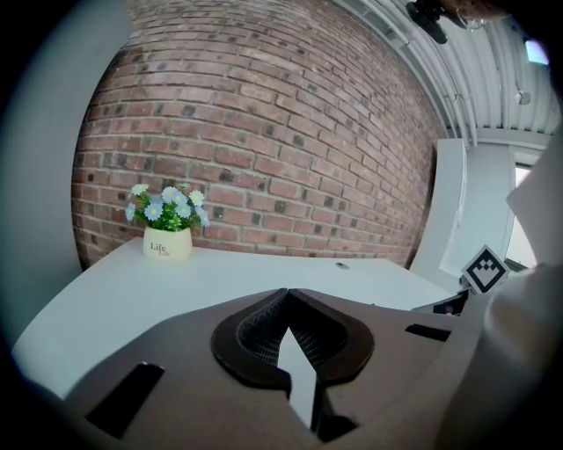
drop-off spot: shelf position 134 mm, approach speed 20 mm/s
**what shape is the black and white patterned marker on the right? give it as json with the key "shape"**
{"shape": "square"}

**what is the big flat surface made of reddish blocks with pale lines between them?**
a brick wall

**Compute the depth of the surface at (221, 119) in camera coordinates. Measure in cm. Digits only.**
31.0

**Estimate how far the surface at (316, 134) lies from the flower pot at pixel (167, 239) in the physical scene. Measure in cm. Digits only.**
53.9

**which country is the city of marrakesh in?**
morocco

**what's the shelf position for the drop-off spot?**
134 mm

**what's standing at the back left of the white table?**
it's a small pot of artificial-looking flowers.

